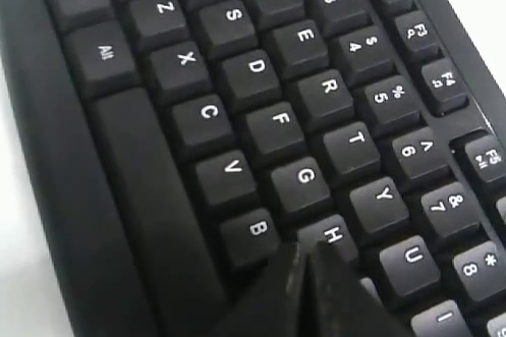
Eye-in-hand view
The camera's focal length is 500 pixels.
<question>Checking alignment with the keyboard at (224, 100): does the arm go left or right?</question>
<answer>left</answer>
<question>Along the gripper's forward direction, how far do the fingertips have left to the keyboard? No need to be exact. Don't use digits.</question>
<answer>two inches</answer>
